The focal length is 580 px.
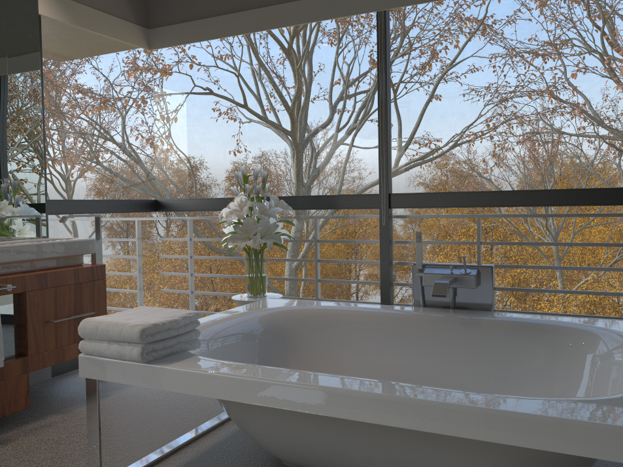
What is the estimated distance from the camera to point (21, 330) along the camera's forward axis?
2868 millimetres

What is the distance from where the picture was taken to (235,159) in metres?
6.24

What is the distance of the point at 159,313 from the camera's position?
2164mm

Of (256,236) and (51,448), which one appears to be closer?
(51,448)

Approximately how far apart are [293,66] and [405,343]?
1391cm

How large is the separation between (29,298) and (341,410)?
1.92 m

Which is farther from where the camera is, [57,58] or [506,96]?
[506,96]

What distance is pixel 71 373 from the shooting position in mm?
3641

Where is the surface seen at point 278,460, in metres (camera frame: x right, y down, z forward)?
(-0.13, 0.91, 2.34)

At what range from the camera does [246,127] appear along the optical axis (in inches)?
247

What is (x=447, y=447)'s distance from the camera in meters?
1.76

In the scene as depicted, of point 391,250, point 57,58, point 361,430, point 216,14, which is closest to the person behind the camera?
point 361,430

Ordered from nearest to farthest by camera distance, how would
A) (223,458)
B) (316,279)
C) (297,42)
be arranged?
(223,458), (316,279), (297,42)

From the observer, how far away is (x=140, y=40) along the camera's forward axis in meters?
4.17

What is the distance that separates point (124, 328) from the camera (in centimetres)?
196

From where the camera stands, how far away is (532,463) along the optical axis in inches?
66.8

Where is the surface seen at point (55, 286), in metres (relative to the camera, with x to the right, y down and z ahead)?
(-1.31, 0.27, 3.00)

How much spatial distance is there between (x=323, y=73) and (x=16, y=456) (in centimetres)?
448

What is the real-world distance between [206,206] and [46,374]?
1.49 metres

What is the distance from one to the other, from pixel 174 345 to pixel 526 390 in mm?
1443

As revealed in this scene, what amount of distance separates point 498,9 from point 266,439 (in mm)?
4451

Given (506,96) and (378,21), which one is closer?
(378,21)

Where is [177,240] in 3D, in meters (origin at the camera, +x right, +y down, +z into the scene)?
(-2.09, 0.10, 9.09)
